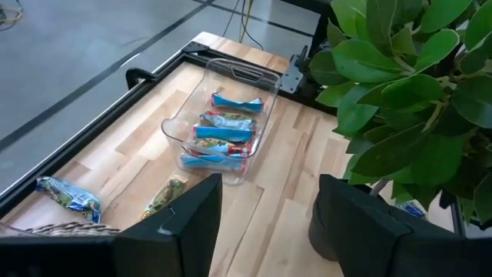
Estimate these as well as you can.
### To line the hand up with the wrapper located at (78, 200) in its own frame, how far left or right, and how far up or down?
left by 29.1 cm / down by 17.5 cm

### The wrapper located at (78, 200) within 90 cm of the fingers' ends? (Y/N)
Y

